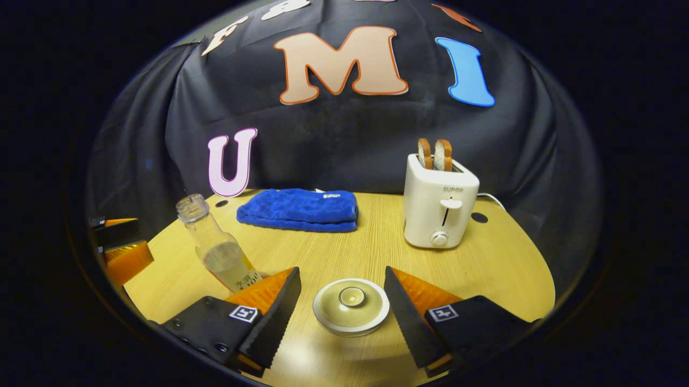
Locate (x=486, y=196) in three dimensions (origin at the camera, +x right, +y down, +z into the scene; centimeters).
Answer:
(49.6, -0.8, 45.9)

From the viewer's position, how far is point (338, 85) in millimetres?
407

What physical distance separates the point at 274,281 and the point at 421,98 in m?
0.557

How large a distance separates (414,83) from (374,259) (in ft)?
1.739

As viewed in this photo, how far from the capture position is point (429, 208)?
269 millimetres

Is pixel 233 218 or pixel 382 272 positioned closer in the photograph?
pixel 382 272

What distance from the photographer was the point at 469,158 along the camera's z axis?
42.0cm

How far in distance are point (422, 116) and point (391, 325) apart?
55.1cm

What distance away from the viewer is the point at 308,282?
25.5cm

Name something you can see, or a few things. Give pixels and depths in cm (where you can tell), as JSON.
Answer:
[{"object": "knobbed lid", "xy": [351, 305], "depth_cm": 15.9}, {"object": "bottle", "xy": [218, 249], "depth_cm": 14.6}, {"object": "folded blue towel", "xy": [299, 209], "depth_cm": 44.0}, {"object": "white toaster", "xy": [438, 207], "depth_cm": 26.0}, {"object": "wooden table", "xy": [500, 269]}]

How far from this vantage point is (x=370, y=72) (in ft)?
1.204

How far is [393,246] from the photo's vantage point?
335 millimetres

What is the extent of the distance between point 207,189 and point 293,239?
2.052 ft

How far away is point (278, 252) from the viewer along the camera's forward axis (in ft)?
1.073

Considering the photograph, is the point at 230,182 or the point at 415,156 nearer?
the point at 415,156

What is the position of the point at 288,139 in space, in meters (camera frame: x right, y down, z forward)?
(-0.199, -0.232, 0.545)

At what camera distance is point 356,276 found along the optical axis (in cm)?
26.9

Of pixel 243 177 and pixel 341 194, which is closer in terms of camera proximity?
pixel 341 194
